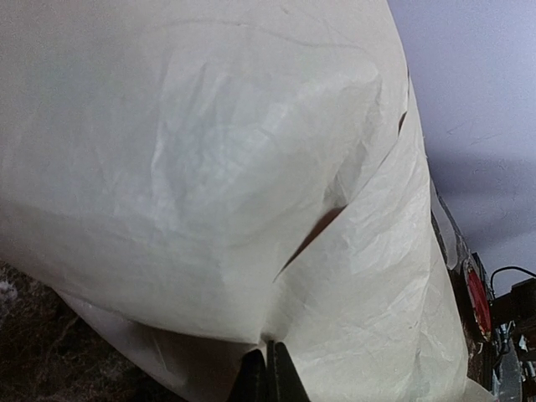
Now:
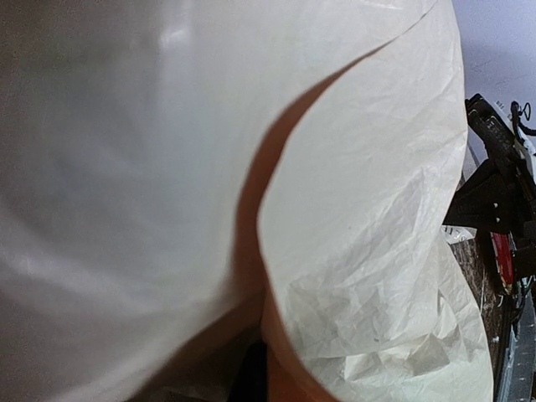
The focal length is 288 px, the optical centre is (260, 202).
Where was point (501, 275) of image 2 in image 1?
[479, 324]
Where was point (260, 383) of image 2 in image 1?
on the gripper
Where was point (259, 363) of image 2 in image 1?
on the gripper
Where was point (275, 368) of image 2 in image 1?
on the gripper
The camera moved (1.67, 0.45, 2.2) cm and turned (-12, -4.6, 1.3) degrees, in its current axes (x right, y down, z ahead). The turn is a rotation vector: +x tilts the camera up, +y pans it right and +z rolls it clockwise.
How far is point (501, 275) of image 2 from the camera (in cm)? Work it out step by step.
Same point in image 1: (479, 324)
Lens distortion: too large to triangulate
Depth by eye ~ 32.3 cm
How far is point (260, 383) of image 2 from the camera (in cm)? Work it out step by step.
Same point in image 1: it moves with the camera, so can't triangulate
Depth by eye ~ 6.7 cm
